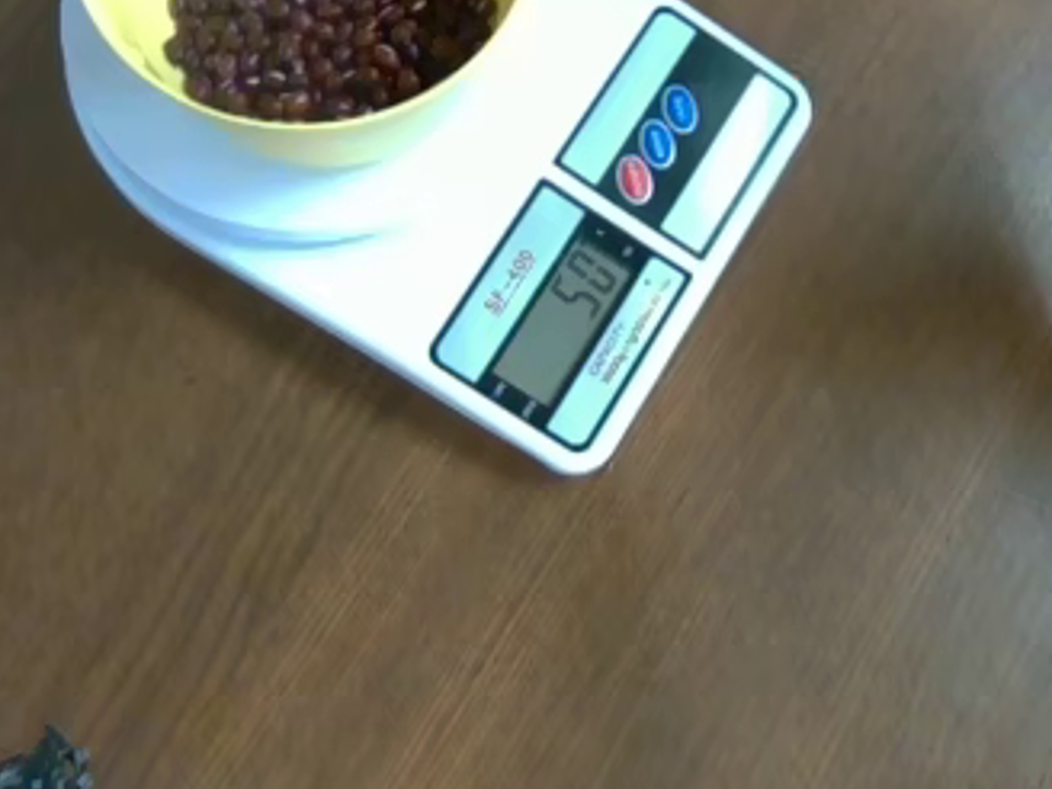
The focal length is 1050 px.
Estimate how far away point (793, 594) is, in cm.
32.6
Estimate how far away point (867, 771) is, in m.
0.32
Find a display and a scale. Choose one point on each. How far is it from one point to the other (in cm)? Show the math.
Display: pixel (591, 277), depth ≈ 32.1 cm
Scale: pixel (505, 258), depth ≈ 31.7 cm
Gap in the image plane ≈ 2.7 cm
Depth gap = 32.1 - 31.7 = 0.4 cm
Straight-line distance = √(gap in the image plane² + depth gap²) = √(2.7² + 0.4²) = 2.7 cm
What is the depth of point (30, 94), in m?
0.34
